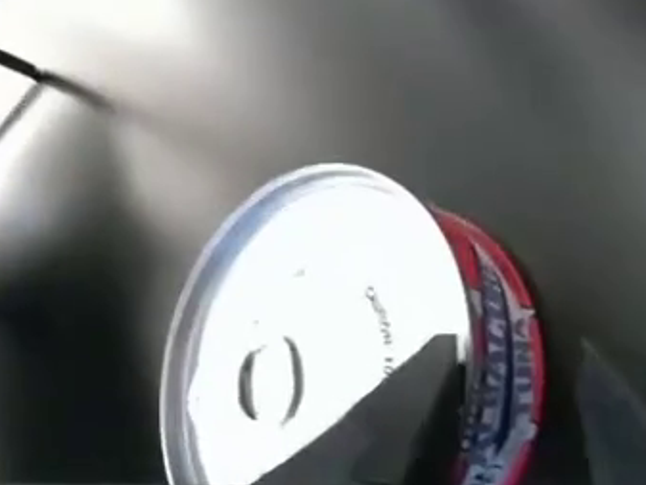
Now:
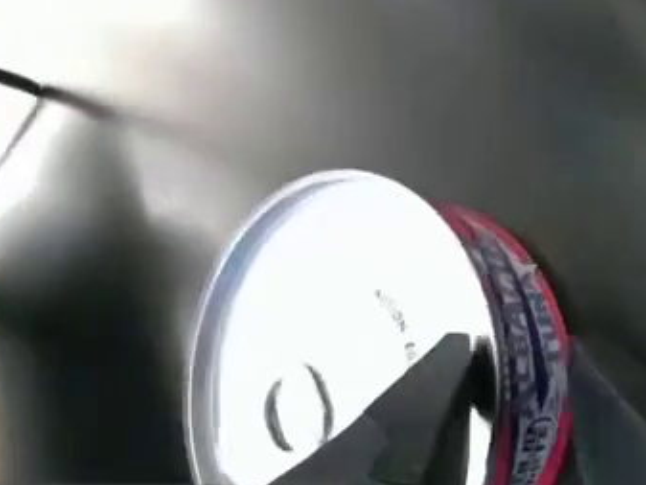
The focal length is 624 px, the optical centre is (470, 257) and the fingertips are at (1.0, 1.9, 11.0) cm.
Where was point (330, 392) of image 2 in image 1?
[302, 366]
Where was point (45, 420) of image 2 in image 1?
[14, 401]
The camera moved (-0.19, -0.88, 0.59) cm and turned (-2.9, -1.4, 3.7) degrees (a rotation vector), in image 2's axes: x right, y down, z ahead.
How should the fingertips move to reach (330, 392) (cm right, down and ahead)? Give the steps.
Match in image 1: (302, 366)
Lens distortion: small
With the camera's turn undone = (302, 366) rotated by (2.9, 1.4, -3.7) degrees = (326, 343)
Disparity in y = 343 − 392 = -49 px
Pixels from centre = 343 − 257 = 86 px
Depth = (focal length × move down − pixels from centre × move ahead) / disparity = (624 × (-0.88) − 86 × 0.59) / (-49) = (-549.12 − 50.74) / (-49) = -599.86 / (-49) = 12.2 cm
Right of the camera = (x − centre x) × depth / focal length = (330 − 470) × 12.2 / 624 = -2.7 cm
Down from the camera = (y − centre y) × depth / focal length = (392 − 257) × 12.2 / 624 = 2.6 cm
Offset = (right, down, depth) − fingertips = (-2.7, 2.6, 12.2) − (1.0, 1.9, 11.0) = (-3.7, 0.7, 1.2) cm
Between the fingers? maybe
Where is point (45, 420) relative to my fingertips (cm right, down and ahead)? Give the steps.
Match in image 1: (14, 401)
Lens distortion: small
With the camera's turn undone = (14, 401) rotated by (2.9, 1.4, -3.7) degrees = (51, 394)
Disparity in y = 394 − 420 = -26 px
Pixels from centre = 394 − 257 = 137 px
Depth = (focal length × move down − pixels from centre × move ahead) / disparity = (624 × (-0.88) − 137 × 0.59) / (-26) = (-549.12 − 80.83) / (-26) = -629.95 / (-26) = 24.2 cm
Right of the camera ≈ -16.7 cm
Down from the camera ≈ 6.4 cm
Offset = (right, down, depth) − fingertips = (-16.7, 6.4, 24.2) − (1.0, 1.9, 11.0) = (-17.7, 4.5, 13.2) cm
Between the fingers? no
